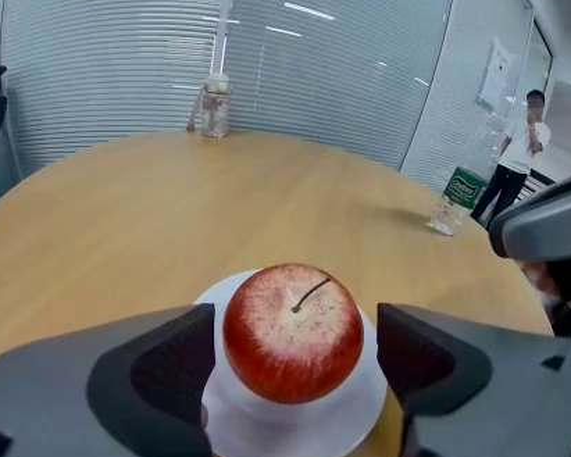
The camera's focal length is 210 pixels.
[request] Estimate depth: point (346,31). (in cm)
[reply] Around 63.0 centimeters.
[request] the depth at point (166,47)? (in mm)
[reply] 548 millimeters or so.
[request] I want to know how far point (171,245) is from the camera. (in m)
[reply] Looks like 0.202 meters.
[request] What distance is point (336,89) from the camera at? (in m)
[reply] About 0.783 meters.
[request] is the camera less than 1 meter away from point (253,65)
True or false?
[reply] True.
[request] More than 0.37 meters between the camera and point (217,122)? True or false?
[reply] True.
